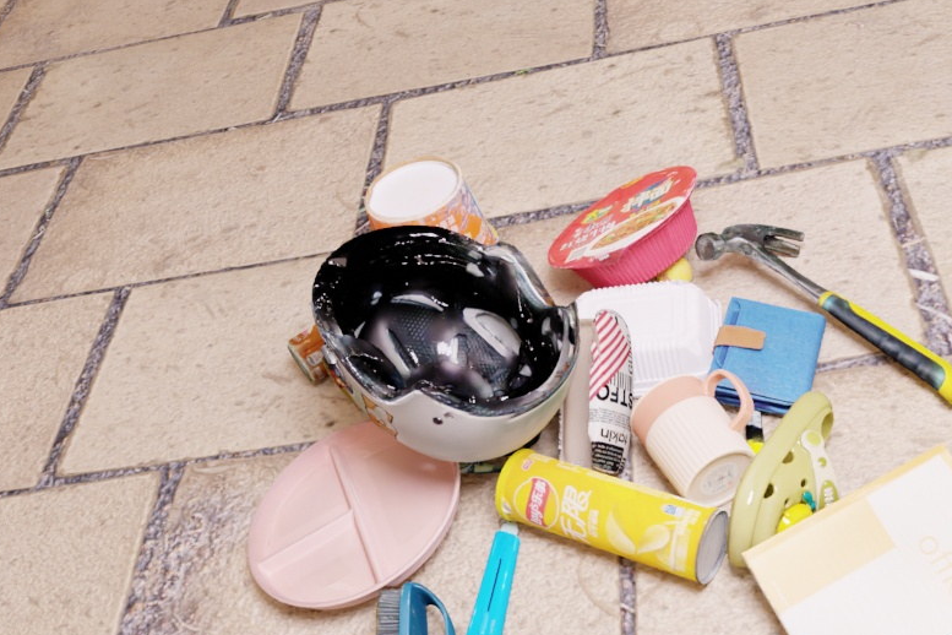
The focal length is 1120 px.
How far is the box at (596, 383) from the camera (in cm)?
111.5
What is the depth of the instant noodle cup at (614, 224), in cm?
125.8
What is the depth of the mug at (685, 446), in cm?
106.1
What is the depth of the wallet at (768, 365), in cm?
114.3
